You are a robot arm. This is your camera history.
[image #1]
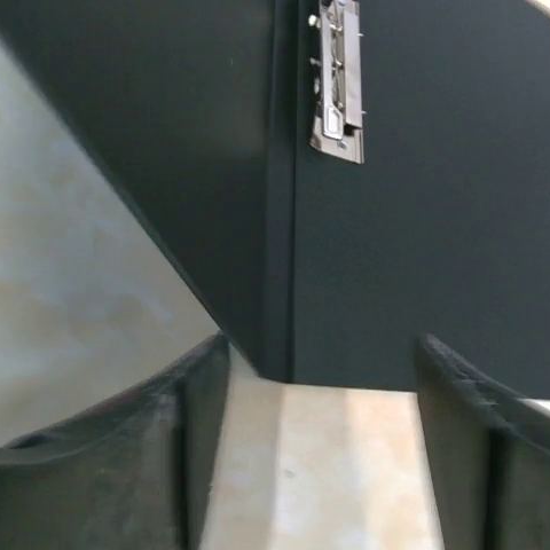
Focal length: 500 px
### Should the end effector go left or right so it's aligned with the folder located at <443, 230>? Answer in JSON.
{"answer": "right"}

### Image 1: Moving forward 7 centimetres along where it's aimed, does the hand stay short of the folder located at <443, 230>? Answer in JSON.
{"answer": true}

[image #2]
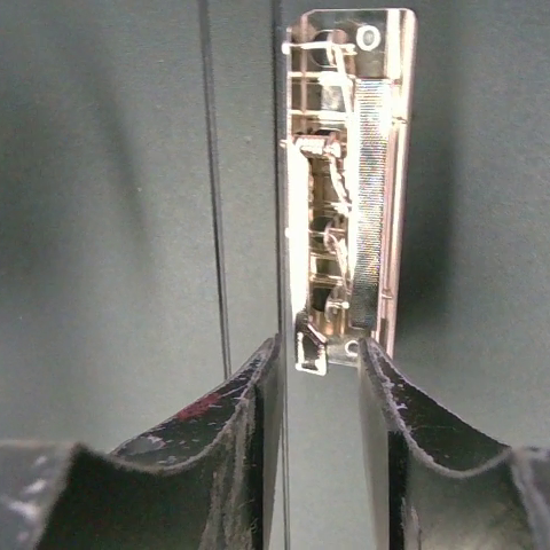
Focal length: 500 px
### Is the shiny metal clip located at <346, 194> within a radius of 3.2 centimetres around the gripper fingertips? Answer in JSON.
{"answer": false}

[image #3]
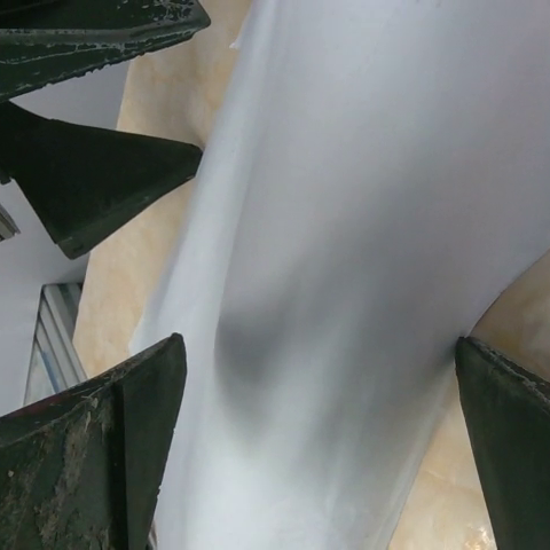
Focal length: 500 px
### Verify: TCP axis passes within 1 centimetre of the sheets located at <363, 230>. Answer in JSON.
{"answer": false}

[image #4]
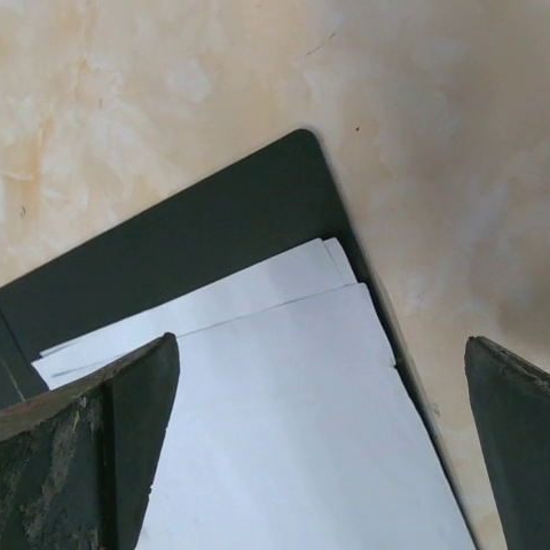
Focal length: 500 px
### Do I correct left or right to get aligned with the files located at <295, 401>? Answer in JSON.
{"answer": "left"}

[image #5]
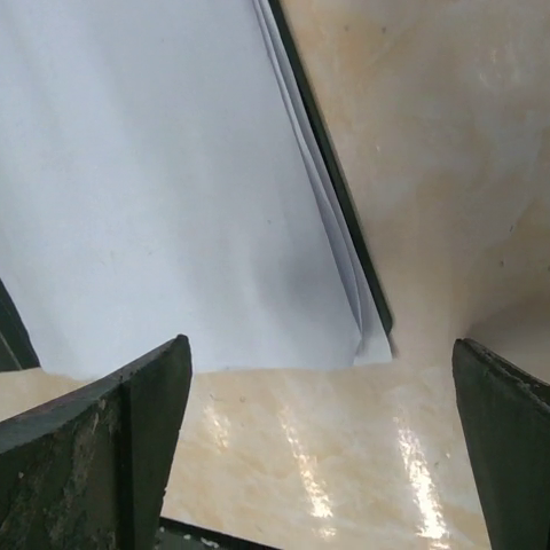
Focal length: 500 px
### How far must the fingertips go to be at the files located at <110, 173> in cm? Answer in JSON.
{"answer_cm": 10.6}

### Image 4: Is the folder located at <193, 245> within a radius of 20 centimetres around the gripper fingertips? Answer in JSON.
{"answer": true}

